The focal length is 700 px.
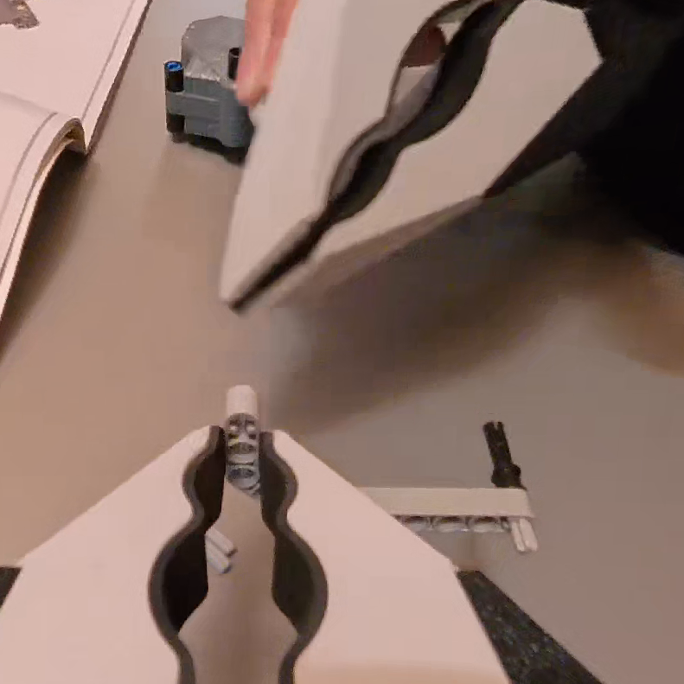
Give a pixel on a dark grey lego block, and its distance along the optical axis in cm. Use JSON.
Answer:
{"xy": [206, 95], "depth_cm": 28.4}

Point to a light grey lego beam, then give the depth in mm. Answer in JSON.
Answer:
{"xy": [457, 504], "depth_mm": 162}

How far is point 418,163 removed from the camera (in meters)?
0.17

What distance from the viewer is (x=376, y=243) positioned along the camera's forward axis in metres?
0.17

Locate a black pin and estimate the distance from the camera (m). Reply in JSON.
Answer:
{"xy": [499, 455], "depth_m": 0.181}

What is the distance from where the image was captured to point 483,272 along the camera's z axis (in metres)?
0.31

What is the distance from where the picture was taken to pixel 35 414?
0.21m

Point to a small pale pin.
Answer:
(220, 551)
